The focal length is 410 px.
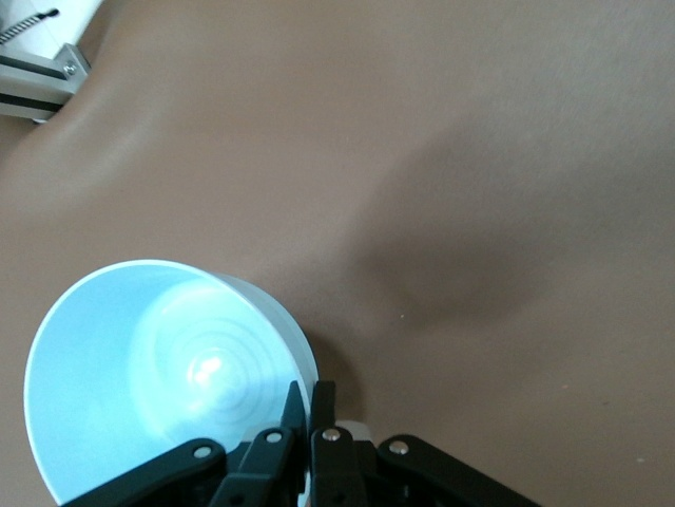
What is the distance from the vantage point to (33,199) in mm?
358

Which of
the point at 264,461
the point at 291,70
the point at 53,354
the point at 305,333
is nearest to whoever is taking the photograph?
the point at 264,461

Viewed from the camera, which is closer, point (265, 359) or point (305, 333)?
point (265, 359)

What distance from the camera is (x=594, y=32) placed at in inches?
9.05

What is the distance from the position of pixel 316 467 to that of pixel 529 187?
0.725ft

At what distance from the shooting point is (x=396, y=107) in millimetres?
274

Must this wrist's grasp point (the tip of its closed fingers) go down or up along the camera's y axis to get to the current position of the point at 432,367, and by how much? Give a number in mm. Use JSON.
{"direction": "down", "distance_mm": 21}

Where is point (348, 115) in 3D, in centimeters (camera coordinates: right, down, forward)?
(0.6, -9.8, 28.6)

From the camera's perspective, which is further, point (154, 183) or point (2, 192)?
point (2, 192)

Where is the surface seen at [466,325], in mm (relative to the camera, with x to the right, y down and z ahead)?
(88, 49, 282)

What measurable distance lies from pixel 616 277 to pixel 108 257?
391 mm

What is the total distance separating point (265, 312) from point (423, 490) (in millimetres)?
77

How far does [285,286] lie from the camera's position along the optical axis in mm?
324

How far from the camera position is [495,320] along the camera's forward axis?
0.904 ft

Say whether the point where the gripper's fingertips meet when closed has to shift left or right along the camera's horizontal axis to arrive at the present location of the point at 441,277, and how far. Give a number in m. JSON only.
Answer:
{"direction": "right", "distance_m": 0.081}

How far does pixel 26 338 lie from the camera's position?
0.376m

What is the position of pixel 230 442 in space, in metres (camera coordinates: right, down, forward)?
(-0.054, 0.091, 0.198)

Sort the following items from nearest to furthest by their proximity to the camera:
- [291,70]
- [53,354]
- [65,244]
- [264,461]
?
[264,461] → [53,354] → [291,70] → [65,244]

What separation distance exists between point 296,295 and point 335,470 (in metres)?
0.229

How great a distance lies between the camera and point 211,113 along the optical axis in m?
0.319

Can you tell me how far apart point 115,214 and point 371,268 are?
0.754 feet

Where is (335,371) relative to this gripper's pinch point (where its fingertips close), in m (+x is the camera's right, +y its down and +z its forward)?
(0.007, 0.031, 0.156)

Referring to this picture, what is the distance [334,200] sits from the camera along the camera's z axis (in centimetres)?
29.9

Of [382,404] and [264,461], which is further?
[382,404]

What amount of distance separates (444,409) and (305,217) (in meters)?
0.175

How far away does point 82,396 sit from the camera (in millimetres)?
174

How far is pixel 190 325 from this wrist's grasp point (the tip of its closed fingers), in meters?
0.076
